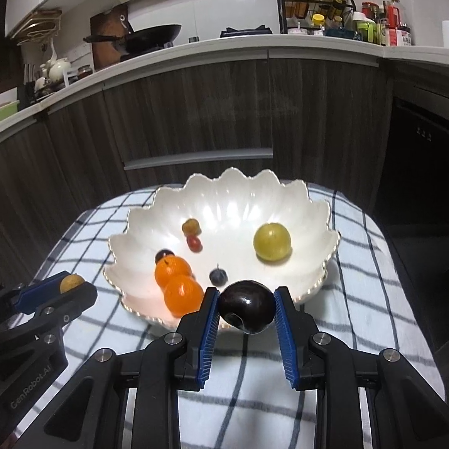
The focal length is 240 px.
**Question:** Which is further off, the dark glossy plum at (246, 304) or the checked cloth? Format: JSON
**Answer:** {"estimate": "checked cloth"}

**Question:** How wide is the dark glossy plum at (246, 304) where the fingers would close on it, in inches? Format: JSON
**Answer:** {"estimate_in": 1.1}

